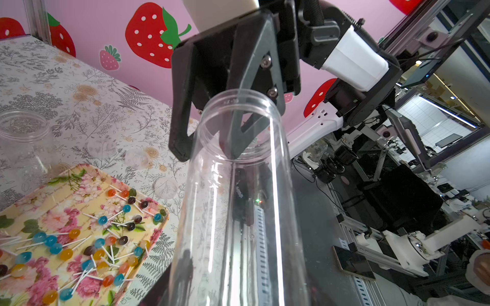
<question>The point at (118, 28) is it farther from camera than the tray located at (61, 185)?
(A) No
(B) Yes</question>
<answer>B</answer>
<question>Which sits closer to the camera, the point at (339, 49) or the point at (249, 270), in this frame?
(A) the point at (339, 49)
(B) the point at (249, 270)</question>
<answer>B</answer>
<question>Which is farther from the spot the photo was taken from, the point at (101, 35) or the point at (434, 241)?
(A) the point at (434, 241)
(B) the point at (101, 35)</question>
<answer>A</answer>
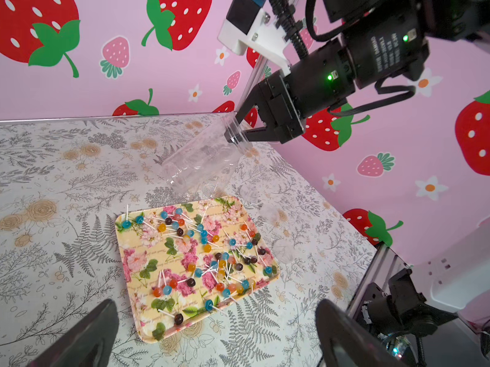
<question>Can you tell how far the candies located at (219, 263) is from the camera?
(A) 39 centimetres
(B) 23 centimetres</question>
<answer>A</answer>
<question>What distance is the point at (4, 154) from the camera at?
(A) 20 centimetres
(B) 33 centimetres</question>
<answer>B</answer>
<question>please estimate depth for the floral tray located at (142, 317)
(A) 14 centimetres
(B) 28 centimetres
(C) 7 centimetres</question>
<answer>B</answer>
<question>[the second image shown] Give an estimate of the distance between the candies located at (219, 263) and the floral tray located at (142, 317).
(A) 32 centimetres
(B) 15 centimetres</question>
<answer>B</answer>
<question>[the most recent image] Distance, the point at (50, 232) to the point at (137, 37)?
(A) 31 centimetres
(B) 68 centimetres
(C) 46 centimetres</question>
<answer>C</answer>
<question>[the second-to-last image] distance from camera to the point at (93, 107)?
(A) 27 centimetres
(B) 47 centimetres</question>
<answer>B</answer>
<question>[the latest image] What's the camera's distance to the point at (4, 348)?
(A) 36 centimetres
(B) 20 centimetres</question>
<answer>B</answer>
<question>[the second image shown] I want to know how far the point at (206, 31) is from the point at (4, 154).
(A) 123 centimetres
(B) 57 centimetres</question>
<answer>B</answer>
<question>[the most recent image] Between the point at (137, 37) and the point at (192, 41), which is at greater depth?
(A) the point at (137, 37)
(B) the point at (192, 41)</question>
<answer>B</answer>
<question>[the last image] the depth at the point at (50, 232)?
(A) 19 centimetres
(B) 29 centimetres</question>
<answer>B</answer>
